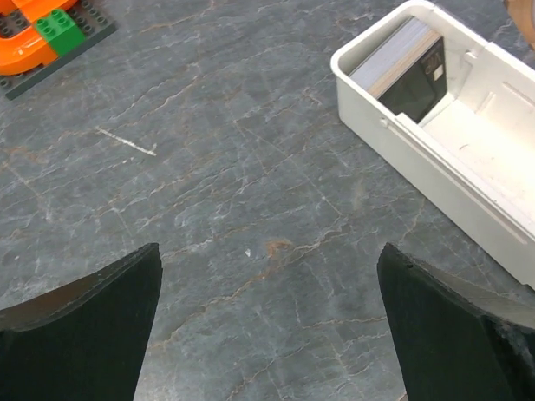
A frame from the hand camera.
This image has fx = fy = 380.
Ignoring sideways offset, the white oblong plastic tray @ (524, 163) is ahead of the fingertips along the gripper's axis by 127 mm.
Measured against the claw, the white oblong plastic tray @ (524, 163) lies right.
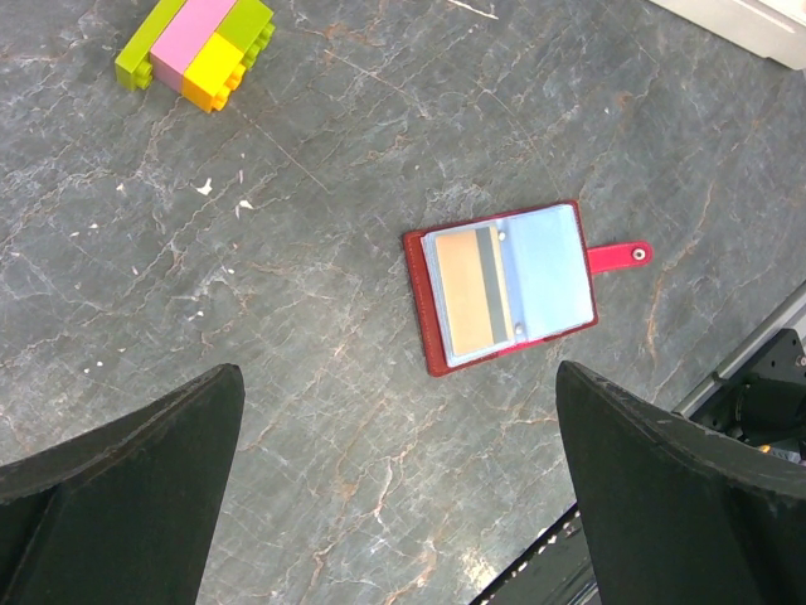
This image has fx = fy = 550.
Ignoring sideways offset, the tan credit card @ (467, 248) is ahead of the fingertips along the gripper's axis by 199 mm.
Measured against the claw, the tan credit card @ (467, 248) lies right.
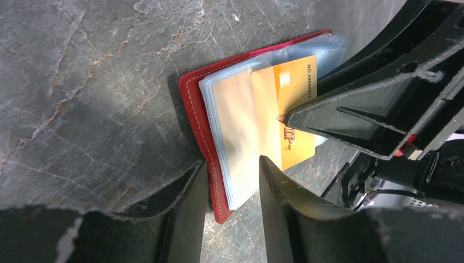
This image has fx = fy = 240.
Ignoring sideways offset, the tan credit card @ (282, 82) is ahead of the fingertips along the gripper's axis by 50 mm.
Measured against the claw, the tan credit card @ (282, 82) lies right.
